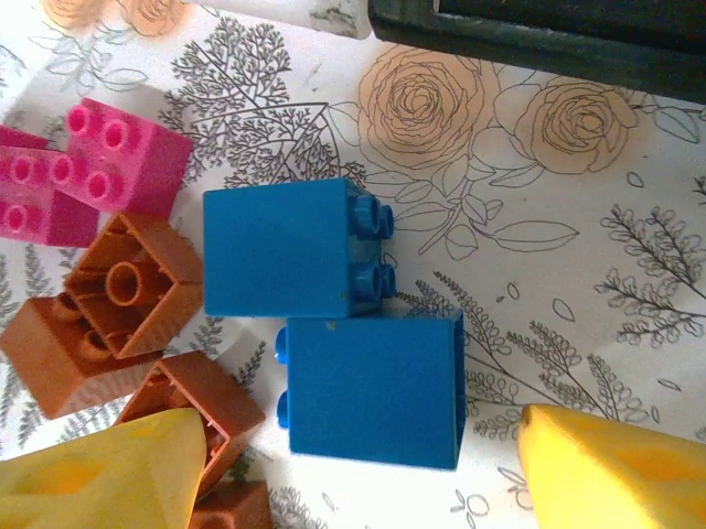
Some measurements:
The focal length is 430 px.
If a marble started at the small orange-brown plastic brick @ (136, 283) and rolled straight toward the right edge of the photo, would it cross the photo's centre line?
Yes
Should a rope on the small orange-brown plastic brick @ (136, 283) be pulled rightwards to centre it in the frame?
Yes
